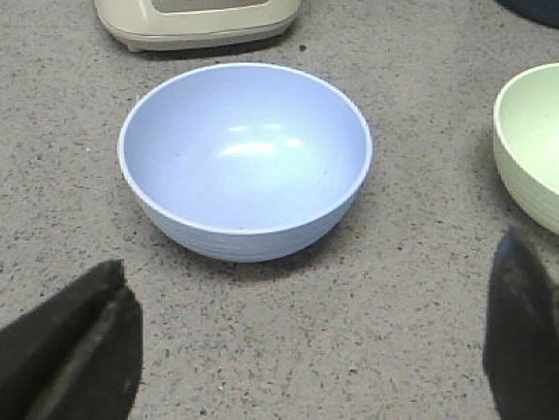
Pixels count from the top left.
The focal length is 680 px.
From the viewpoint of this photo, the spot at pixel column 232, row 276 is 14 inches away.
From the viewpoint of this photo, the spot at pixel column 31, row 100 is 18 inches away.
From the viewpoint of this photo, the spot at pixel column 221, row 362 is 13 inches away.
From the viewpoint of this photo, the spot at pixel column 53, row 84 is 18 inches away.
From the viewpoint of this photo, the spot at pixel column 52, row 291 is 14 inches away.
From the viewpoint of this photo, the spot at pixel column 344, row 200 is 13 inches away.
